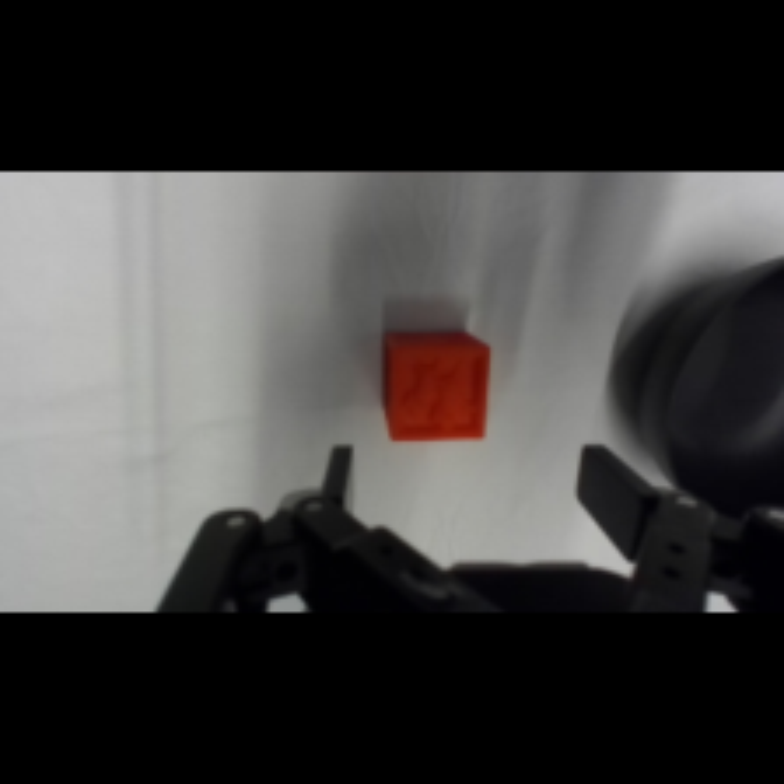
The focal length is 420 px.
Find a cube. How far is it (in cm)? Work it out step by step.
Pixel: (435, 386)
Opposite edges: (386, 386), (488, 386)
Apparent span = 488 - 386 = 102 px
True span ~ 5.6 cm
Depth = focal length * true span / apparent span = 420 * 5.6 / 102 = 23.1 cm
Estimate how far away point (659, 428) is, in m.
0.245
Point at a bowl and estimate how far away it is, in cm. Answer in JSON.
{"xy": [708, 376], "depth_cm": 29.1}
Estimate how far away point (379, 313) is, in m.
0.268
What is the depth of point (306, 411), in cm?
28.1
